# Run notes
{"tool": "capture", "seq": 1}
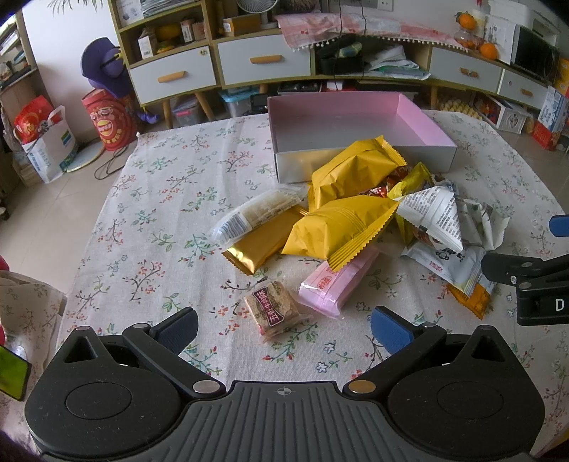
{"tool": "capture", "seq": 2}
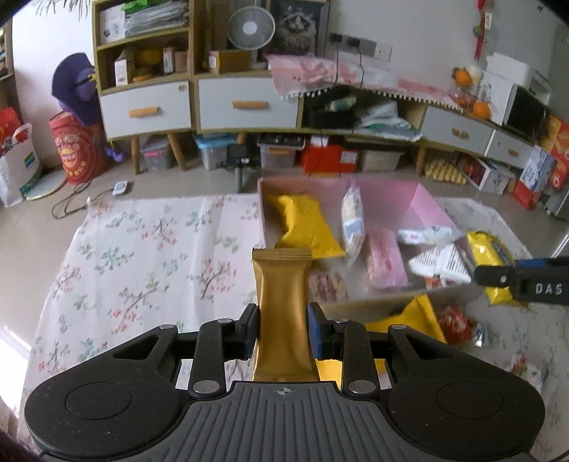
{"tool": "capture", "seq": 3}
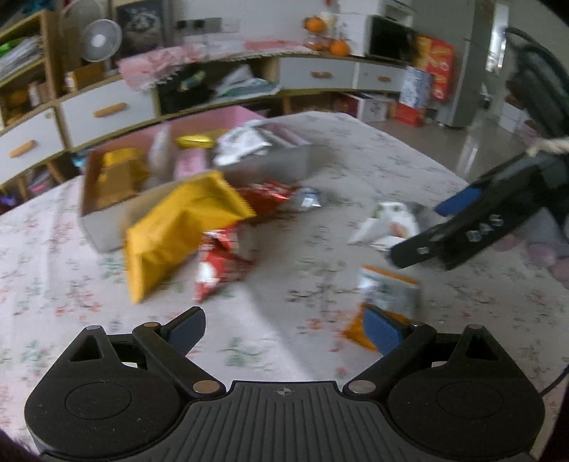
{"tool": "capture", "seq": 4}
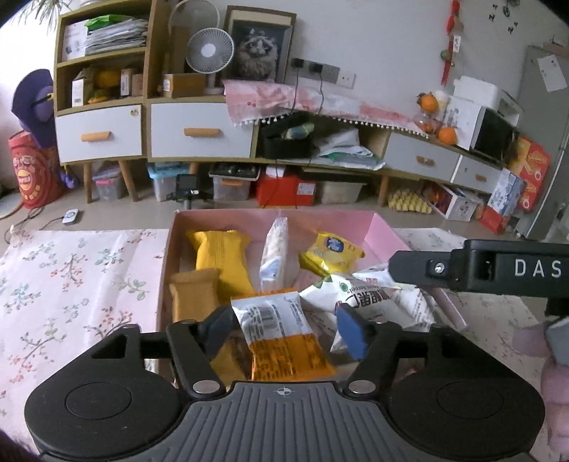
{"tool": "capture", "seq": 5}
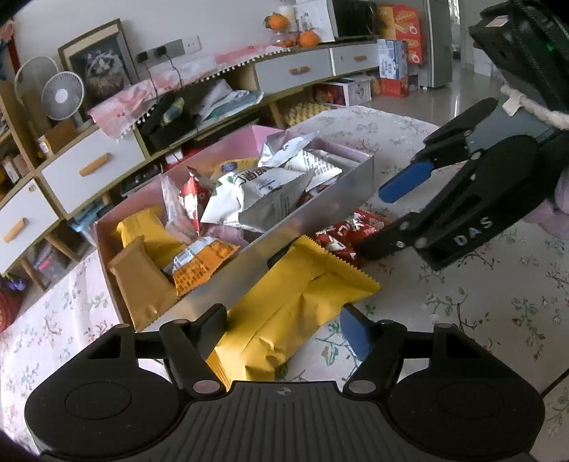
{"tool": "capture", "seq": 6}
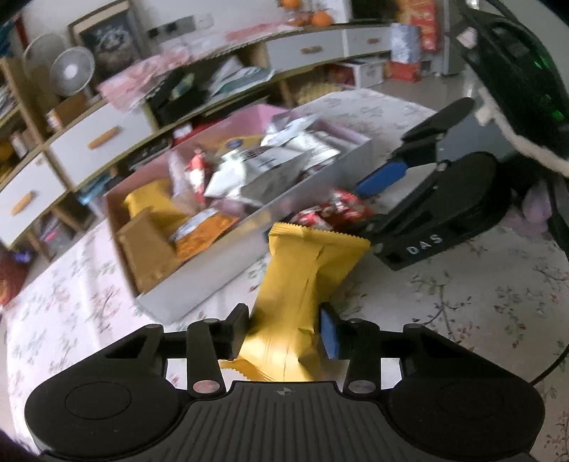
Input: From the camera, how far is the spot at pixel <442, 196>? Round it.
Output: I'd estimate 5 inches.
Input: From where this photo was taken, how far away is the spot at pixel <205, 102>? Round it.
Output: About 34 inches.
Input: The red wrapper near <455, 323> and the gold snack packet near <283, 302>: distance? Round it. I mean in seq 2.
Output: Roughly 7 inches.
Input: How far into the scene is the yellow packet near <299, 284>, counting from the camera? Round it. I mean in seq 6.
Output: The depth is 6 inches.
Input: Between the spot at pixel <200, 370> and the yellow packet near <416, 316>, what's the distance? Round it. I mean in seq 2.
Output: I get 7 inches.
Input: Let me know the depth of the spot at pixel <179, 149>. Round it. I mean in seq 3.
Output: I'd say 12 inches.
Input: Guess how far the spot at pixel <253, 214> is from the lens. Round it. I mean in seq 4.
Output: I'd say 11 inches.
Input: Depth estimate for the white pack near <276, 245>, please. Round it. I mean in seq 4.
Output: 10 inches, roughly.
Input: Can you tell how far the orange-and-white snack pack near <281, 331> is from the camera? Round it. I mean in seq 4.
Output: It's 6 inches away.
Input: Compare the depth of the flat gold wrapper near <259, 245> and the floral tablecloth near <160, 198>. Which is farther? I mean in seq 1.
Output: The floral tablecloth is the farther one.
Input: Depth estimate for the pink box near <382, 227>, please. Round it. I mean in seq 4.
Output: It's about 13 inches away.
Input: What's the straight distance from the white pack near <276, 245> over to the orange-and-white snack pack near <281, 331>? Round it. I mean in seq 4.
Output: My estimate is 4 inches.
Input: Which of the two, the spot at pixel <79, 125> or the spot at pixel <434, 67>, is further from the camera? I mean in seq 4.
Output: The spot at pixel <434, 67> lies farther out.
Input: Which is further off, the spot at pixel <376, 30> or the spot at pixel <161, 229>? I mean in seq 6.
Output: That's the spot at pixel <376, 30>.
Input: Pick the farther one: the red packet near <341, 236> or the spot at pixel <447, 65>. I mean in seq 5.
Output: It would be the spot at pixel <447, 65>.
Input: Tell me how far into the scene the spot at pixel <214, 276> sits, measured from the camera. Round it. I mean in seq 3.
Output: The camera is 7 inches from the spot at pixel <214, 276>.
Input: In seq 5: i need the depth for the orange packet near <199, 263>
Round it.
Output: It's about 6 inches away.
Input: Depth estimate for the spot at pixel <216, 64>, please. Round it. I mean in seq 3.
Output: Somewhere near 34 inches.
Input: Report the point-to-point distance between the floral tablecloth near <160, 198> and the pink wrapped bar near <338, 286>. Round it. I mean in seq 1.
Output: Just about 11 inches.
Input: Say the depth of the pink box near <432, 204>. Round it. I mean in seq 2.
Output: Somewhere near 13 inches.
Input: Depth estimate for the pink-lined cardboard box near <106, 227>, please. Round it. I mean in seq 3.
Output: Depth: 8 inches.
